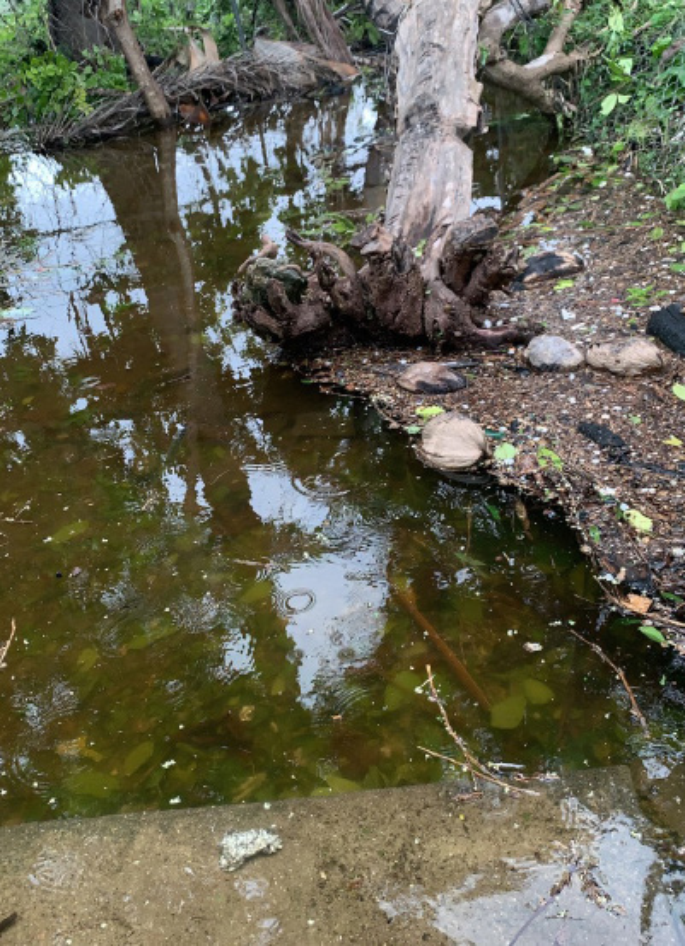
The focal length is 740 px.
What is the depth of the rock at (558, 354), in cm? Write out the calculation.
Edges: (523, 354), (584, 355)
Real size ≈ 29.6 cm
Size in the image = √((584 - 523)² + (355 - 354)²) = 61 px
Distance = focal length × real size / size in the image = 740 × 29.6 / 61 = 359.1 cm
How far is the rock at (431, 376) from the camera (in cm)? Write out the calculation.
Edges: (397, 377), (465, 381)
Real size ≈ 33.9 cm
Size in the image = √((465 - 397)² + (381 - 377)²) = 68 px
Distance = focal length × real size / size in the image = 740 × 33.9 / 68 = 368.9 cm
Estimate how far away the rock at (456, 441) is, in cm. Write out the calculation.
Edges: (416, 448), (487, 448)
Real size ≈ 30.7 cm
Size in the image = 487 - 416 = 71 px
Distance = focal length × real size / size in the image = 740 × 30.7 / 71 = 320.0 cm
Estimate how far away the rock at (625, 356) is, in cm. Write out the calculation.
Edges: (587, 364), (662, 352)
Real size ≈ 35.6 cm
Size in the image = √((662 - 587)² + (364 - 352)²) = 76 px
Distance = focal length × real size / size in the image = 740 × 35.6 / 76 = 346.6 cm
